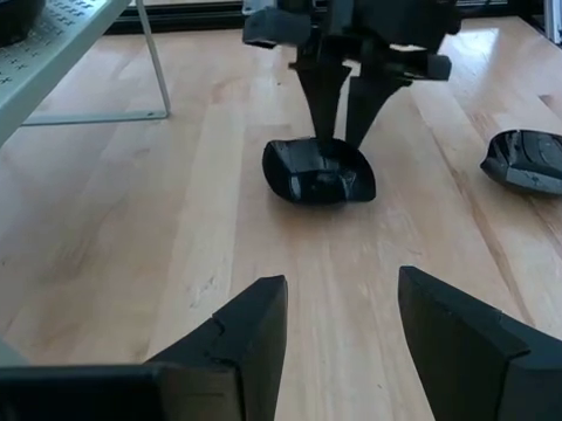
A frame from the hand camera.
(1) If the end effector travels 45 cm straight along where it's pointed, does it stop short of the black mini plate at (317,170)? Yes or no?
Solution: No
